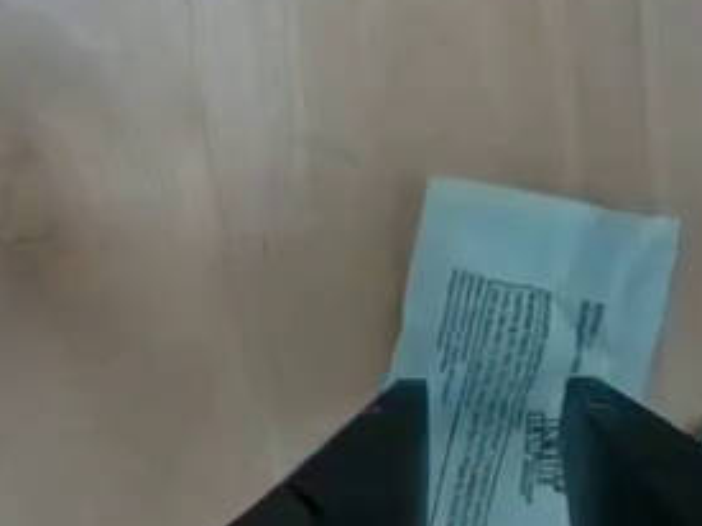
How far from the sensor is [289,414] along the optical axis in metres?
0.12

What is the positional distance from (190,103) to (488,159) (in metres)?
0.04

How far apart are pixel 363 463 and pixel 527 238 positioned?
4.5cm

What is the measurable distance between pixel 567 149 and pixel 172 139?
0.05m

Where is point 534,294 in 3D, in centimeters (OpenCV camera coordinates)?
(2.5, 0.4, 11.2)

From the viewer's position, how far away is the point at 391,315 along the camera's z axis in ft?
0.37

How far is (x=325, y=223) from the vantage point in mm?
111

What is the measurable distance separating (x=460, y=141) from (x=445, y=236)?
13 mm

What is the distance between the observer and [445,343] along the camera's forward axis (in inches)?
4.49

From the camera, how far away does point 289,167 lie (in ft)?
0.36

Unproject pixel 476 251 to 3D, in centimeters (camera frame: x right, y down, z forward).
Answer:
(1.7, -0.2, 11.1)

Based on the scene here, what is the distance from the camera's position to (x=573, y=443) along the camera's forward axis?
9.4 centimetres

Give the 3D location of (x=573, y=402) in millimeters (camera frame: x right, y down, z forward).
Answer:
(27, 17, 98)

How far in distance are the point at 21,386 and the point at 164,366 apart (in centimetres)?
2.1

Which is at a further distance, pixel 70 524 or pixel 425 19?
pixel 70 524

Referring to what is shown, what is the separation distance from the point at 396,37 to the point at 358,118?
0.01 meters

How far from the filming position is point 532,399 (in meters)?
0.12

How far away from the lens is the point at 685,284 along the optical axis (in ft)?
0.36

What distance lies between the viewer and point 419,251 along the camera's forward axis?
11.1 centimetres
